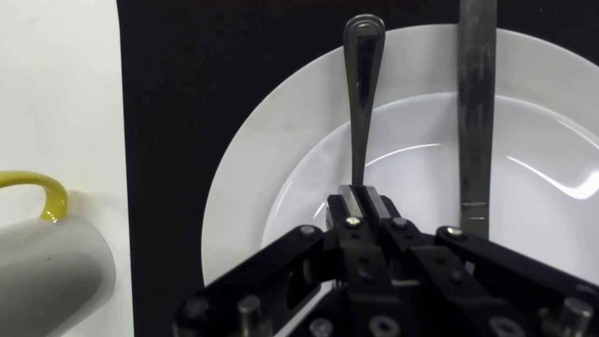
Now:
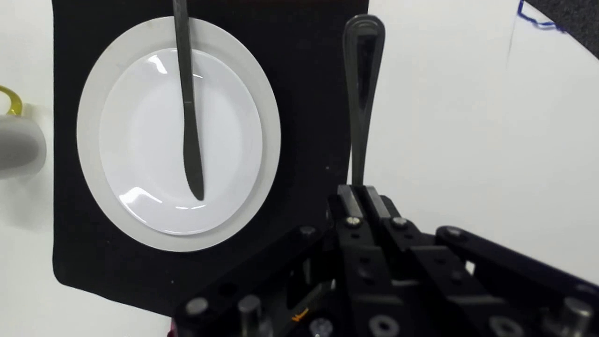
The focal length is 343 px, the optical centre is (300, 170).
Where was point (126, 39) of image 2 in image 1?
[304, 82]
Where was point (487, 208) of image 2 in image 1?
out of view
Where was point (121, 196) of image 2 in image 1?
out of view
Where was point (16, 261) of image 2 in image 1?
out of view
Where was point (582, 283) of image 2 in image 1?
on the gripper
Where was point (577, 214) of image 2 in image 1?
out of view
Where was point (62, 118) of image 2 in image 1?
[142, 217]
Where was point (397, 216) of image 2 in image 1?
on the gripper
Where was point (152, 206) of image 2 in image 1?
out of view
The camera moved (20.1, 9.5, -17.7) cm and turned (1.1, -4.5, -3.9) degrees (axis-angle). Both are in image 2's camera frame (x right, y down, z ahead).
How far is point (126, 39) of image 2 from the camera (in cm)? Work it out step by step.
Match in image 1: (304, 82)
Lens distortion: small
Corrected for the turn = (304, 82) rotated by (-1.1, 4.5, 3.9) degrees = (337, 90)
Disparity in x = 337 − 126 = 211 px
Pixels from centre = 337 − 300 = 37 px
Depth = (focal length × move right − pixels from centre × move ahead) / disparity = (343 × 20.1 − 37 × (-17.7)) / 211 = (6894.3 − (-654.9)) / 211 = 7549.2 / 211 = 35.8 cm
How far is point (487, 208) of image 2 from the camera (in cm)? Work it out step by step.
Match in image 1: out of view, so can't triangulate
Depth by eye ≈ 30.5 cm
